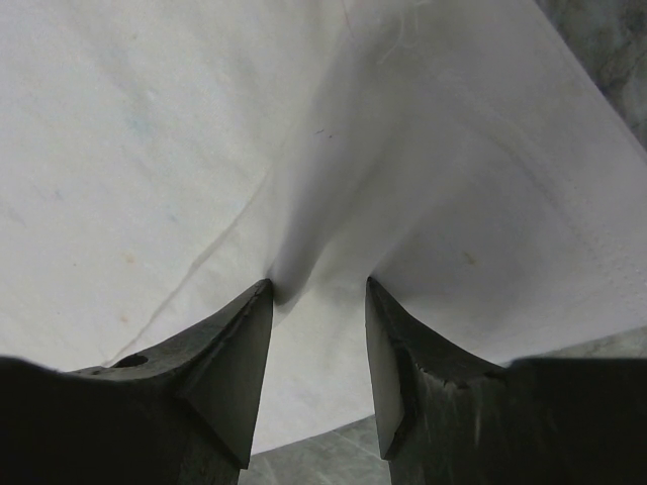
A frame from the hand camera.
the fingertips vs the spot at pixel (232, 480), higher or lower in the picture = higher
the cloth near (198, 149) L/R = left
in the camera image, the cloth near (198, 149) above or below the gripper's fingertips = above
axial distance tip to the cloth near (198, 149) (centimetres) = 2.5
